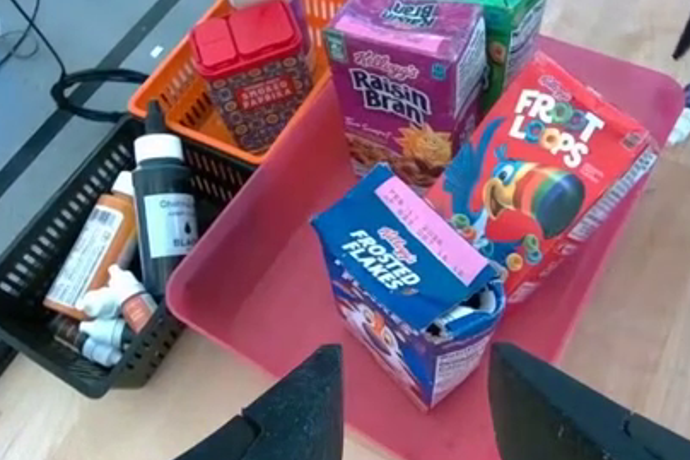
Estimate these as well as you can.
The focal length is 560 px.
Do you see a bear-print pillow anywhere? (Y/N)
N
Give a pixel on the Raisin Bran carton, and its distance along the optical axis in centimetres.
<398, 70>, 27cm
